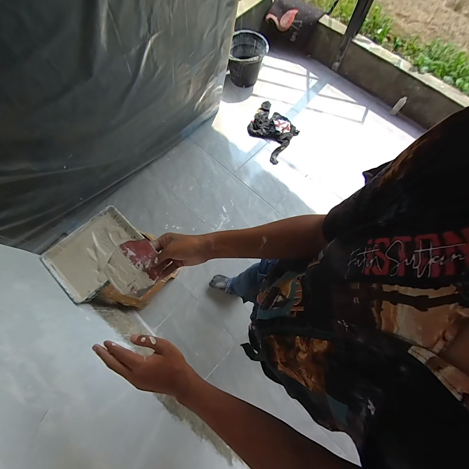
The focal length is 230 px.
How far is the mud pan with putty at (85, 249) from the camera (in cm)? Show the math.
Edges: (57, 282), (131, 224)
Actual size ≈ 40.1 cm
Size in the image = √((131 − 57)² + (282 − 224)²) = 94 px
Distance = focal length × actual size ÷ size in the image = 230 × 40.1 ÷ 94 = 98.1 cm
